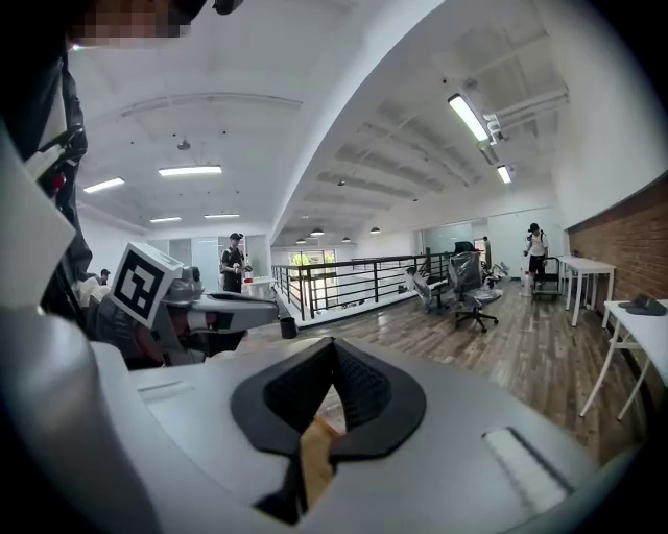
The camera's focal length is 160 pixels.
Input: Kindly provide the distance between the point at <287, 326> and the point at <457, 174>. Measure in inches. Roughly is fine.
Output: Around 229 in
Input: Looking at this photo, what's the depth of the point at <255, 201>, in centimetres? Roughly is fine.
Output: Around 558 cm
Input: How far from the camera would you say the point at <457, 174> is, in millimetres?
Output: Around 3643 mm
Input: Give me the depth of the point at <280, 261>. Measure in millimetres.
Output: Around 5289 mm
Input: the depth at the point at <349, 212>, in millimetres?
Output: Around 5492 mm
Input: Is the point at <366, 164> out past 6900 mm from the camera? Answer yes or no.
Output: No
